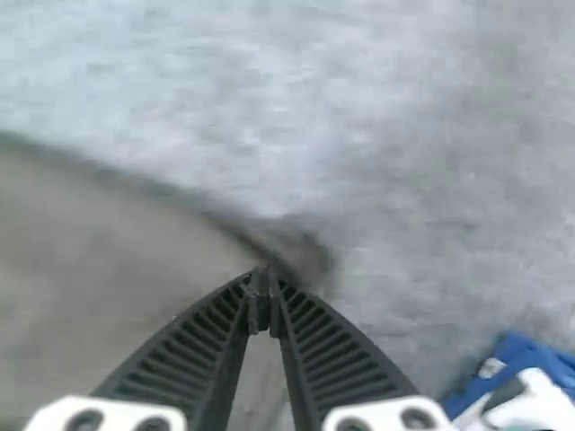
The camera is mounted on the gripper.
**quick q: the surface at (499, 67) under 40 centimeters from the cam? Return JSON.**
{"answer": true}

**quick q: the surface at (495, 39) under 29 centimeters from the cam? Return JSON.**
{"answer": true}

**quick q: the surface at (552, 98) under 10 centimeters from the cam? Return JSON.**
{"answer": false}

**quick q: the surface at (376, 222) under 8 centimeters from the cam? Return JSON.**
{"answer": false}

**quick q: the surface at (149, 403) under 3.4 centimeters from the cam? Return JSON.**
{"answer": false}

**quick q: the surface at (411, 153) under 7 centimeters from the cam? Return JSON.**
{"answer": false}

